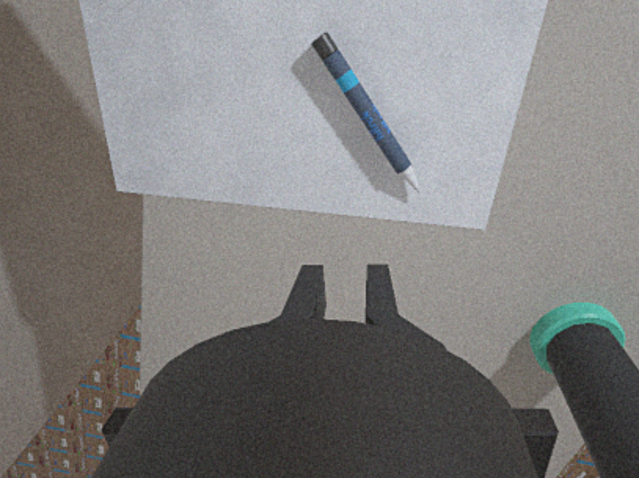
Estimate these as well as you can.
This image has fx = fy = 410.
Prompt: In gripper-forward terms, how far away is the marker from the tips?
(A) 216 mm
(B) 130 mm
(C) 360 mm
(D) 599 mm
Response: A

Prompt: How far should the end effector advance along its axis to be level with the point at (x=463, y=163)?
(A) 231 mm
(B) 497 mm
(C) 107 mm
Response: A

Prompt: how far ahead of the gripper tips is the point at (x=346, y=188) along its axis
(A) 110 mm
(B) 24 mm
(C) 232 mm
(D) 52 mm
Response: C

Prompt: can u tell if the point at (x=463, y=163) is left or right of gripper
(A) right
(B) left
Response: A

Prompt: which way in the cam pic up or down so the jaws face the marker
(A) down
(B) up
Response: B

